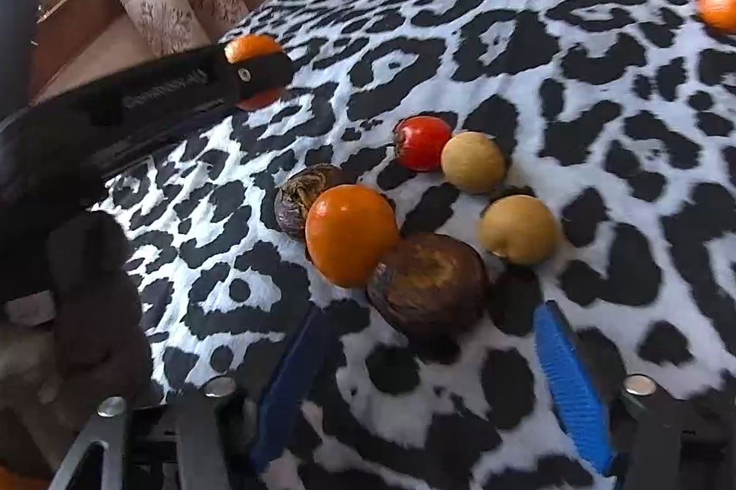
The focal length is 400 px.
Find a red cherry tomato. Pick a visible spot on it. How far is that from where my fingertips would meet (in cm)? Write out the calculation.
Where the fingertips would meet: at (429, 317), depth ≈ 12.9 cm
Red cherry tomato: at (422, 138), depth ≈ 18.0 cm
Ahead = object depth − fingertip depth = 18.0 − 12.9 = 5.1 cm
Right of the fingertips ≈ -0.3 cm
Down from the fingertips ≈ -6.8 cm
Total distance = √(ahead² + right² + down²) = √(5.1² + (-0.3)² + (-6.8)²) = 8.5 cm
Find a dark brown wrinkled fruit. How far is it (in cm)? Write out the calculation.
Position in the image: (429, 287)
Edges: (383, 256), (479, 315)
Apparent span = √((479 − 383)² + (315 − 256)²) = 113 px
Actual span ≈ 4.0 cm
Distance from the camera = focal length × actual span ÷ apparent span = 400 × 4.0 ÷ 113 = 14.2 cm
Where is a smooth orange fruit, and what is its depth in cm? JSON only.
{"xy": [722, 2], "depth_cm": 16.8}
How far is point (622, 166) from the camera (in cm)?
16.0
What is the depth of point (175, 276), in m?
0.202
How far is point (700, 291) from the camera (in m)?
0.119
